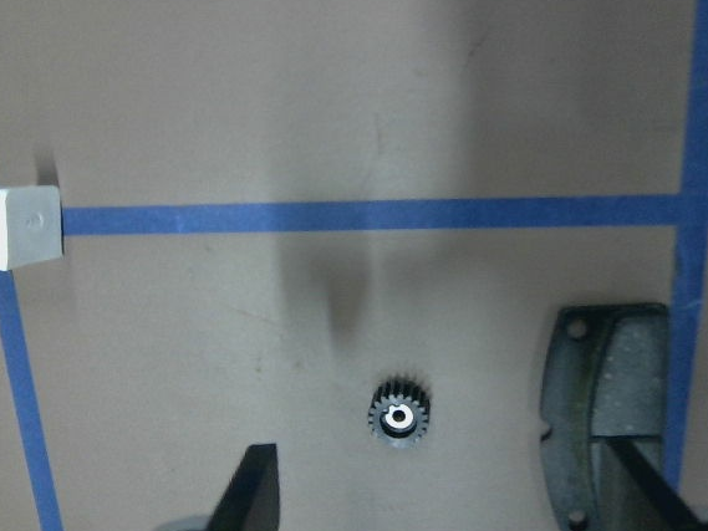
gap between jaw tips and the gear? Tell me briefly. Approximately 5.2 cm.
